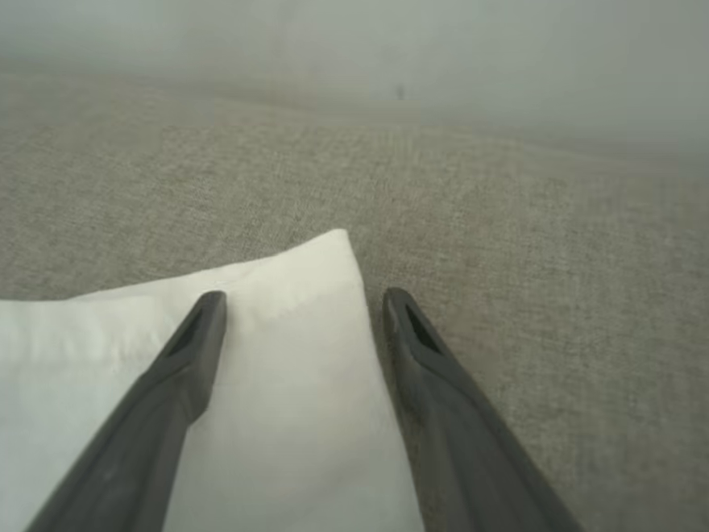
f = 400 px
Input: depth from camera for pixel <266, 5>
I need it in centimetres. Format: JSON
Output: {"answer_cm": 19.4}
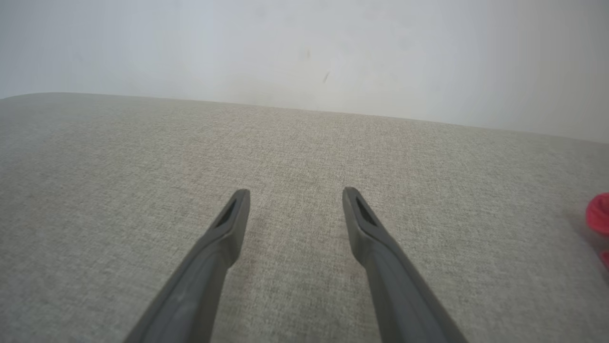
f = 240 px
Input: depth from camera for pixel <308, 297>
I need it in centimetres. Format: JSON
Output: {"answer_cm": 9.3}
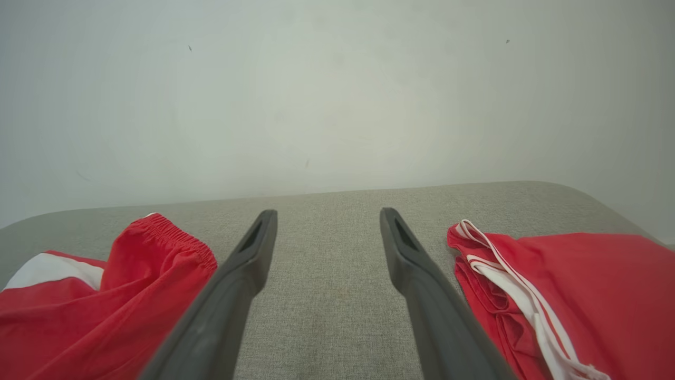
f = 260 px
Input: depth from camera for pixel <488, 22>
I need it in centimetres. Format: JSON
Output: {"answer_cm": 38.6}
